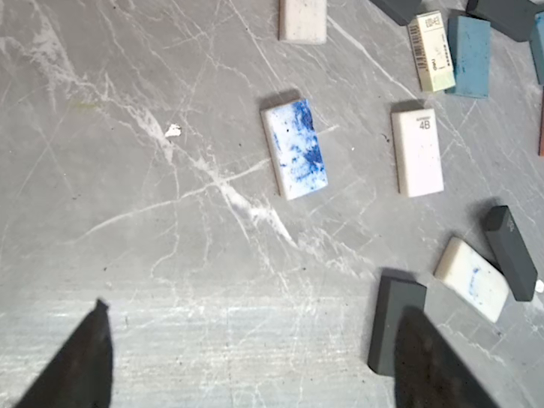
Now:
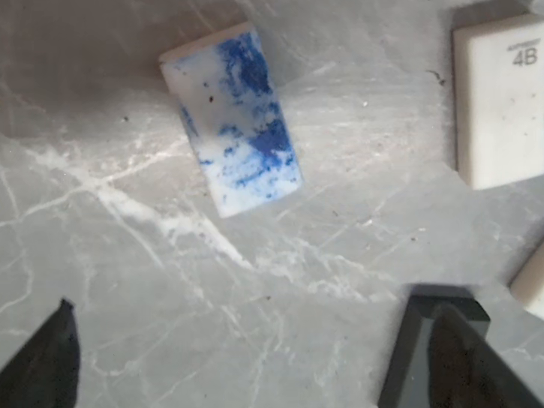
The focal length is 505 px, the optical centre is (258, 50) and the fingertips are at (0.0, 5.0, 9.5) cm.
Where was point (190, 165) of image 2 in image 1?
[268, 175]
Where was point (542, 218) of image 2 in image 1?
[446, 229]
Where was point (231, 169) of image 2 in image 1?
[294, 170]
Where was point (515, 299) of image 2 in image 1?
[438, 279]
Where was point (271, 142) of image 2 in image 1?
[313, 157]
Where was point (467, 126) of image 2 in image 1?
[402, 162]
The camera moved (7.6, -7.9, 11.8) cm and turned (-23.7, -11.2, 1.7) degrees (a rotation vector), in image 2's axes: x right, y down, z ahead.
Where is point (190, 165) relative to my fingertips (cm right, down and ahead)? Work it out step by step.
Same point in image 1: (268, 175)
Lens distortion: small
Without the rotation = (268, 175) rotated by (23.7, 11.2, -1.7) degrees = (370, -39)
Shift in y = -39 − 165 = -204 px
Pixels from centre = -39 − 50 = -89 px
Depth = (focal length × move down − pixels from centre × move ahead) / shift = (505 × (-7.9) − (-89) × 11.8) / (-204) = (-3989.5 − (-1050.2)) / (-204) = -2939.3 / (-204) = 14.4 cm
Right of the camera ≈ -1.9 cm
Down from the camera ≈ 3.1 cm
From the fingertips = (right, down, depth) − fingertips = (-1.9, 3.1, 14.4) − (0.0, 5.0, 9.5) = (-1.9, -1.9, 4.9) cm
If I closed now, would that point be between the fingertips? no
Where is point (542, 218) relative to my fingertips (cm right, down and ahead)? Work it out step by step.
Same point in image 1: (446, 229)
Lens distortion: small
Without the rotation = (446, 229) rotated by (23.7, 11.2, -1.7) degrees = (557, 12)
Shift in y = 12 − 218 = -206 px
Pixels from centre = 12 − 50 = -38 px
Depth = (focal length × move down − pixels from centre × move ahead) / shift = (505 × (-7.9) − (-38) × 11.8) / (-206) = (-3989.5 − (-448.4)) / (-206) = -3541.1 / (-206) = 17.2 cm
Right of the camera ≈ 9.7 cm
Down from the camera ≈ 5.4 cm
From the fingertips = (right, down, depth) − fingertips = (9.7, 5.4, 17.2) − (0.0, 5.0, 9.5) = (9.7, 0.4, 7.7) cm
If I closed now, would that point be between the fingertips? no
